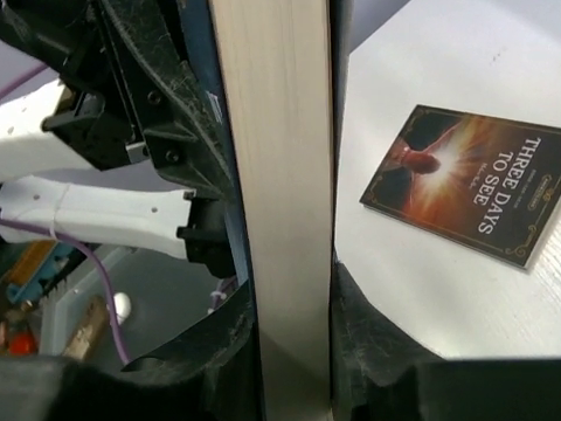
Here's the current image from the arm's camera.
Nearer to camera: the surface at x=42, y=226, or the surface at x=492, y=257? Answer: the surface at x=492, y=257
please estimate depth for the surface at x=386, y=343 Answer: 8.1 cm
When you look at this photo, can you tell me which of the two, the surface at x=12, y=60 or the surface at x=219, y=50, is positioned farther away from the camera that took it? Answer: the surface at x=12, y=60
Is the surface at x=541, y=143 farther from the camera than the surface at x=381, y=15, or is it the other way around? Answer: the surface at x=381, y=15
